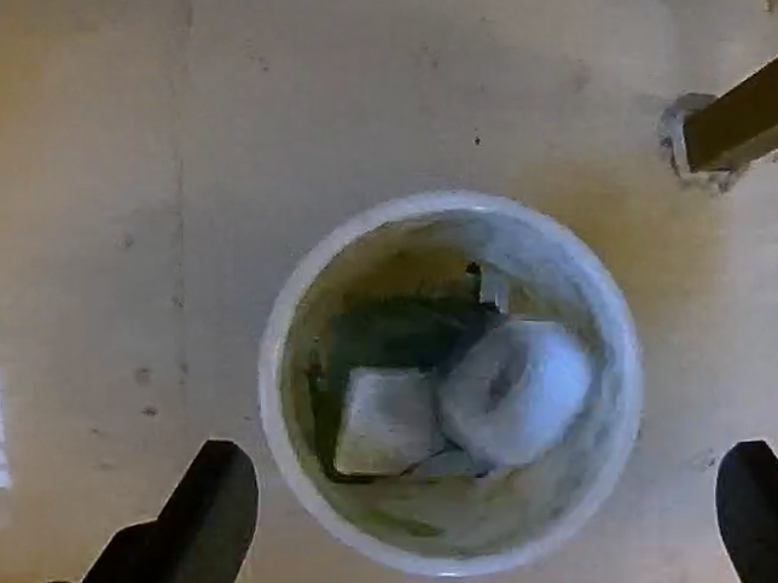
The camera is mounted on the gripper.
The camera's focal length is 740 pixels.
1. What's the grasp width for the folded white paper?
Probably around 1.9 in.
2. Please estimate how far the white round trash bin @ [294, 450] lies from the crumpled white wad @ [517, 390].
Close to 4.4 in.
